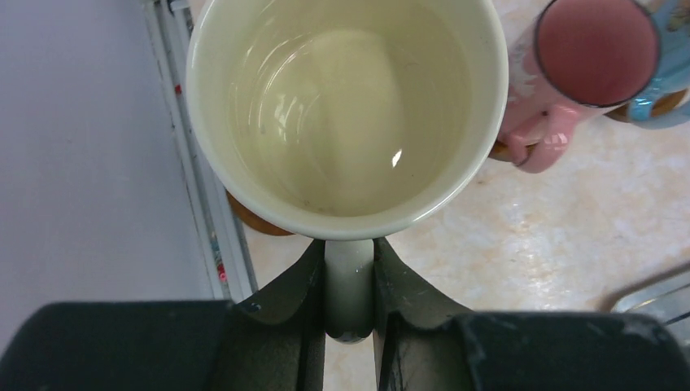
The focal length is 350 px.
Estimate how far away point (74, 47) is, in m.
0.253
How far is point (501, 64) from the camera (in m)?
0.095
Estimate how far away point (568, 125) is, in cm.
23.7
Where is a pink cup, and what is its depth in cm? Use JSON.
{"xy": [585, 52], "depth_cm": 23.9}
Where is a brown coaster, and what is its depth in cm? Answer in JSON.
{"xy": [667, 103], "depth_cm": 34.8}
